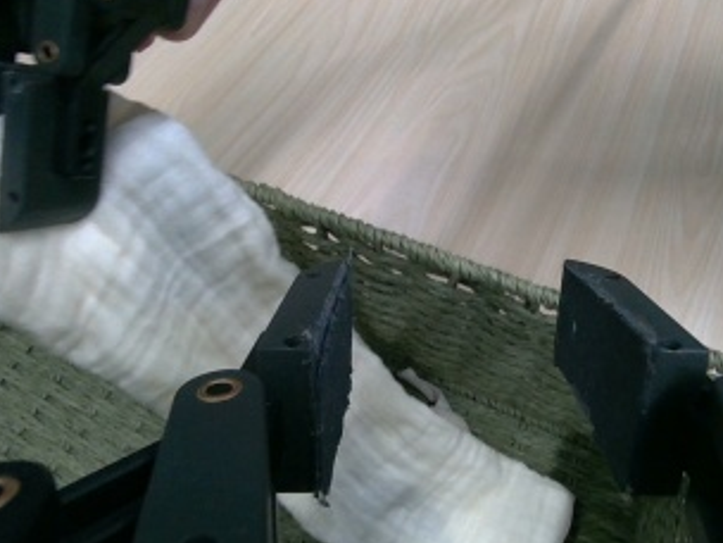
If I drew a straight line from the cloth seen at x=146, y=294 to the point at x=93, y=132, how long would it be, in meters? Return JSON.

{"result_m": 0.047}

Camera distance of the cloth seen at x=146, y=294, in meters? Return JSON.

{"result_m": 0.158}

does the point at x=1, y=310 sit closer to the lens than the point at x=319, y=246 does
Return JSON.

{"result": true}

Who's closer to the camera, the point at x=158, y=256 or the point at x=567, y=325? Return JSON.

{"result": "point at x=567, y=325"}

